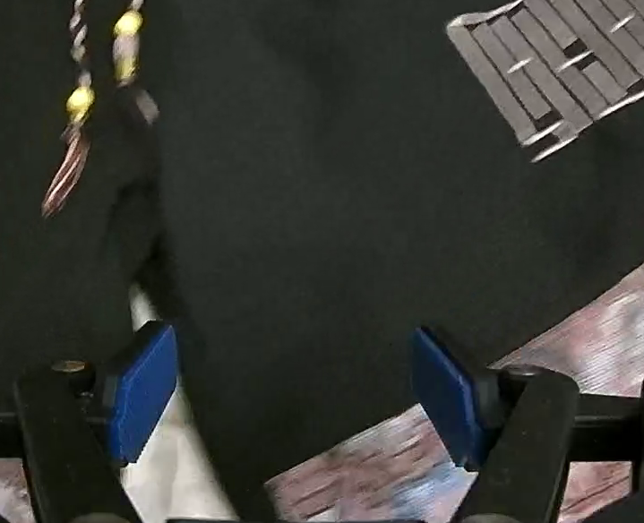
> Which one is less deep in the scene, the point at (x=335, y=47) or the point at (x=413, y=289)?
point at (x=413, y=289)
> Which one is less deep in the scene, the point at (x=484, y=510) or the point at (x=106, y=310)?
point at (x=484, y=510)
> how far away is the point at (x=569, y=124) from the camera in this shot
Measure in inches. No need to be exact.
9
